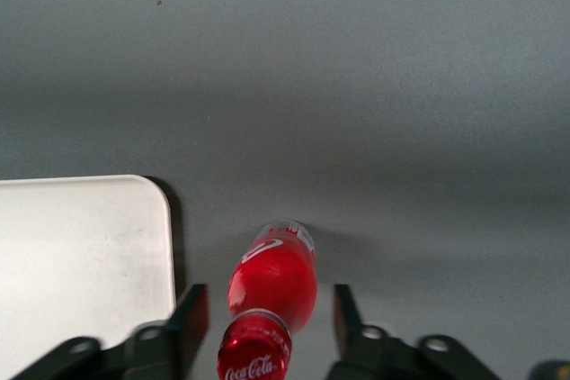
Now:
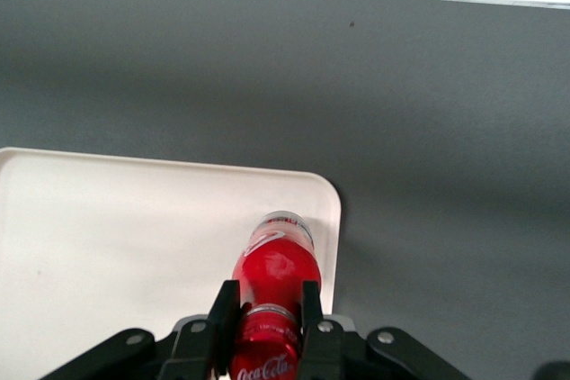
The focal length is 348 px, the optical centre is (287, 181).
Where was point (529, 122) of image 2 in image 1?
[358, 89]
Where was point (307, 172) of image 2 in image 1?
[127, 173]
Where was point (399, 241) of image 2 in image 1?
[236, 235]
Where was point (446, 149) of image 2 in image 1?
[274, 129]
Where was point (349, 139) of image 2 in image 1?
[169, 130]
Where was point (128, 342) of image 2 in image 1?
on the gripper
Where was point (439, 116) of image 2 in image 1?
[262, 93]
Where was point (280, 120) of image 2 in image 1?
[93, 118]
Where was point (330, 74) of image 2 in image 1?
[139, 60]
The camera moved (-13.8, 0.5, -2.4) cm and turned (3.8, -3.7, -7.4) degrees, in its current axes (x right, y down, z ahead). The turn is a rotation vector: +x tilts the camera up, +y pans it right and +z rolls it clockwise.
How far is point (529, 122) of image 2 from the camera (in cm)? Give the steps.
In image 1: (358, 89)
Lens distortion: small
Corrected for the turn = (358, 89) rotated by (-3.8, 3.7, 7.4) degrees = (390, 123)
Parallax in x = 390 − 529 = -139 px
Pixels from centre = 390 − 287 = 103 px
Depth = (focal length × move right − pixels from centre × move ahead) ÷ parallax = (348 × (-13.8) − 103 × (-2.4)) ÷ (-139) = (-4802.4 − (-247.2)) ÷ (-139) = -4555.2 ÷ (-139) = 32.8 cm
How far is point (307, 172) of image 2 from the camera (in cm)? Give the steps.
In image 1: (127, 173)
Lens distortion: small
Corrected for the turn = (127, 173) rotated by (-3.8, 3.7, 7.4) degrees = (154, 177)
Parallax in x = 154 − 307 = -153 px
Pixels from centre = 154 − 287 = -133 px
Depth = (focal length × move right − pixels from centre × move ahead) ÷ parallax = (348 × (-13.8) − (-133) × (-2.4)) ÷ (-153) = (-4802.4 − 319.2) ÷ (-153) = -5121.6 ÷ (-153) = 33.5 cm
